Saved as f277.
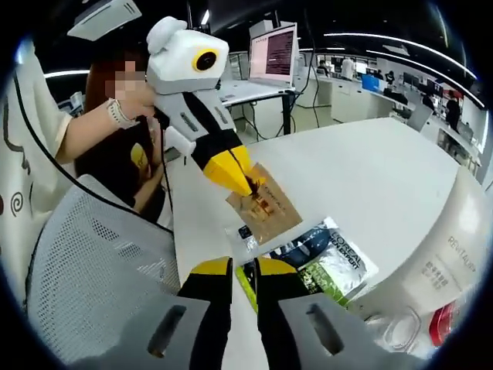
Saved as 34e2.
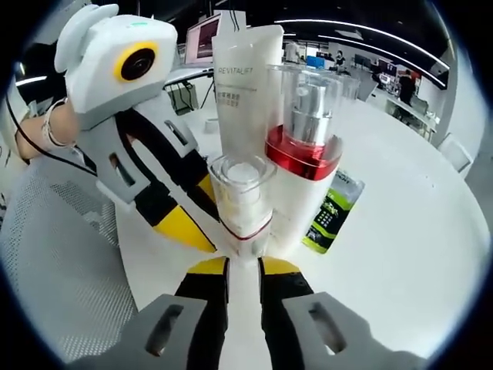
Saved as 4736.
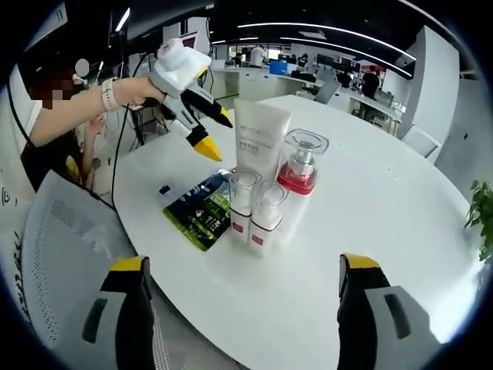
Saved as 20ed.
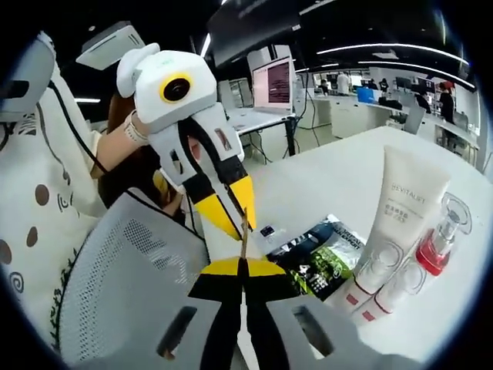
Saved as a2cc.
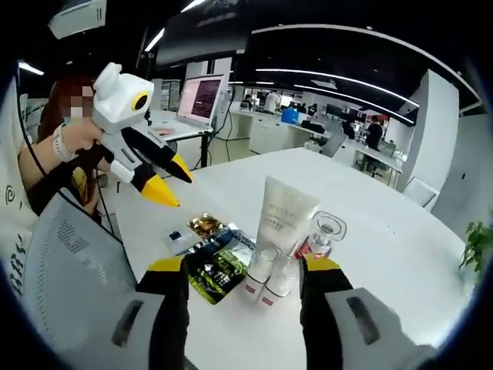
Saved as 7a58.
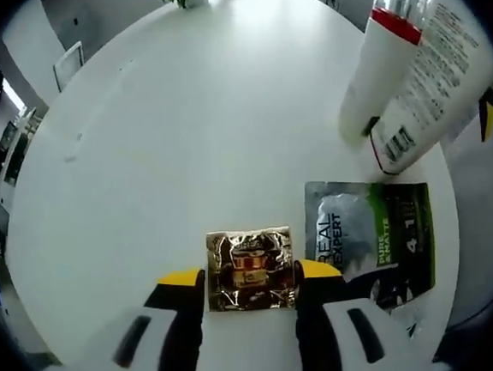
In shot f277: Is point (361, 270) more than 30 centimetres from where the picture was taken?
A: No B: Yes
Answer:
A
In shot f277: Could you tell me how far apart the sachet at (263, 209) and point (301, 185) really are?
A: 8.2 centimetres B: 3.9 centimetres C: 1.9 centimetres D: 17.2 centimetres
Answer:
D
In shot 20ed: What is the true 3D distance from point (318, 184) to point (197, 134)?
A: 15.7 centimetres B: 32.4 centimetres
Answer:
B
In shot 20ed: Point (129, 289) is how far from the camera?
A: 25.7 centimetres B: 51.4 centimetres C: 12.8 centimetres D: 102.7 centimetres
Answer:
C
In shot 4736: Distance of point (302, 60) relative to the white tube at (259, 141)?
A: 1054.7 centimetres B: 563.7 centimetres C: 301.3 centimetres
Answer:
B
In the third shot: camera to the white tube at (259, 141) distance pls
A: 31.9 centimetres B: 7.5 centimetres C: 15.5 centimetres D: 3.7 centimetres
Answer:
C
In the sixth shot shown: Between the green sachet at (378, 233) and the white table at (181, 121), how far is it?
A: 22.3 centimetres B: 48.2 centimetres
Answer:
A
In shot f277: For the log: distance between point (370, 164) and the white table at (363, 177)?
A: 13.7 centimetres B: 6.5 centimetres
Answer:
B
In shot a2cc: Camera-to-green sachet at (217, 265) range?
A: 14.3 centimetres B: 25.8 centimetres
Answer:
B
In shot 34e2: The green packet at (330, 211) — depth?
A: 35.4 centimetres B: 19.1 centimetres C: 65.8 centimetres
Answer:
B
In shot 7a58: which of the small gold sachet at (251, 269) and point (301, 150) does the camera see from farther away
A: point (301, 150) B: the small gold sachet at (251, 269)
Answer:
A
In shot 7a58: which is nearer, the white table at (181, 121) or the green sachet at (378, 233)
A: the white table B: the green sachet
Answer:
B
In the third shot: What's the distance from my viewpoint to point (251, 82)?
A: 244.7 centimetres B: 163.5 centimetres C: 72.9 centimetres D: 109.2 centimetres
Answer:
A
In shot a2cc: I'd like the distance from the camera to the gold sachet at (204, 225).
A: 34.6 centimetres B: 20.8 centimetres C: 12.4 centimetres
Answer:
A
